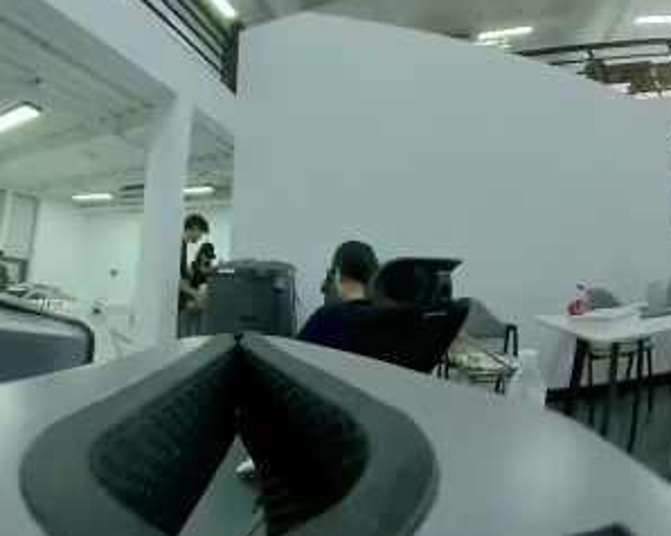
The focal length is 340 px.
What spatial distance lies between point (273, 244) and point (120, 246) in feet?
15.863

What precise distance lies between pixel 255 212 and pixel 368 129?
3.915ft

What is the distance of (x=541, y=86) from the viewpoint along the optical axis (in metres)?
2.478

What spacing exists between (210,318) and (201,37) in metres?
2.651

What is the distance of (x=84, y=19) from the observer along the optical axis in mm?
1224

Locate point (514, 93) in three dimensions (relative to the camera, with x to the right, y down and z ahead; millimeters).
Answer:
(1533, -1300, 2517)

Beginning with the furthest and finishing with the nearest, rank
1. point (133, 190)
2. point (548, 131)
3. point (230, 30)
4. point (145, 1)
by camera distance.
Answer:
point (133, 190) → point (230, 30) → point (548, 131) → point (145, 1)

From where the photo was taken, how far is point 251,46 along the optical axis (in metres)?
2.906

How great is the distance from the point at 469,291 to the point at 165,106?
2670 mm

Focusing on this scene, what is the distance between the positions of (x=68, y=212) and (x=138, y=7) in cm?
527.8

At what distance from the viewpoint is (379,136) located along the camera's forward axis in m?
2.700

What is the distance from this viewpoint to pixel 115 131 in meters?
2.748

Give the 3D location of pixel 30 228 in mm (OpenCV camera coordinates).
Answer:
(-5654, -398, 4802)

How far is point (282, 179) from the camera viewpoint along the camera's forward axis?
2830mm

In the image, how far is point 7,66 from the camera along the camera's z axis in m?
1.551

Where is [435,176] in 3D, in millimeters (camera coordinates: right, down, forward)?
(792, -669, 2627)

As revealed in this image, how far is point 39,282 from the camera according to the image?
483.3cm

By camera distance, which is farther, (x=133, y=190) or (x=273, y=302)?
(x=133, y=190)

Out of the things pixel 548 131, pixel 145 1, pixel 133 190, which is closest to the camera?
pixel 145 1

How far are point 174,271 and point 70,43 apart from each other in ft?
5.601

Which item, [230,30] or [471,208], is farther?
[230,30]

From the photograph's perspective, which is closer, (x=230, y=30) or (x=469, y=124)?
(x=469, y=124)

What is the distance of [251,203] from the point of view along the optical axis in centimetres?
287.4
